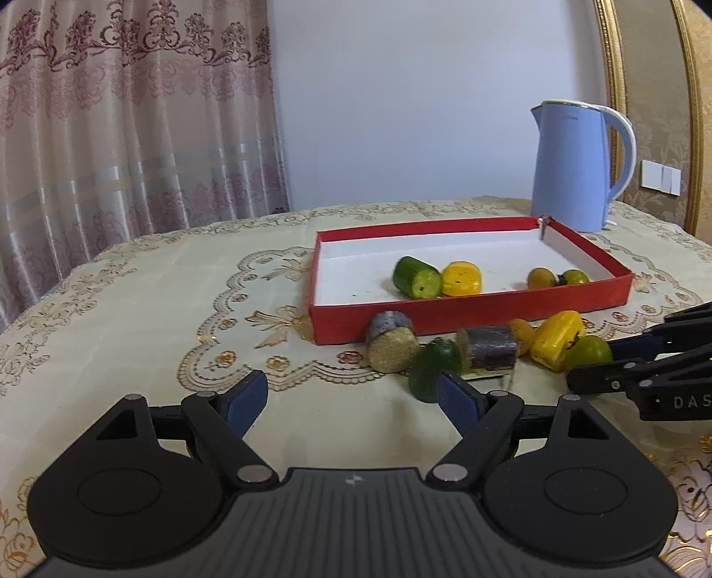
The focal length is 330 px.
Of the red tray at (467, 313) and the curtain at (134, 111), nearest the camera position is the red tray.
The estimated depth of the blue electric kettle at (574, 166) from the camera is 44.5 cm.
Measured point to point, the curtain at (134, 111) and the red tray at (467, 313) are 101.7 cm apart.
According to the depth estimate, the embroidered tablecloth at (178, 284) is 38.3 cm from the camera.
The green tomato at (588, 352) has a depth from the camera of 17.7 cm.
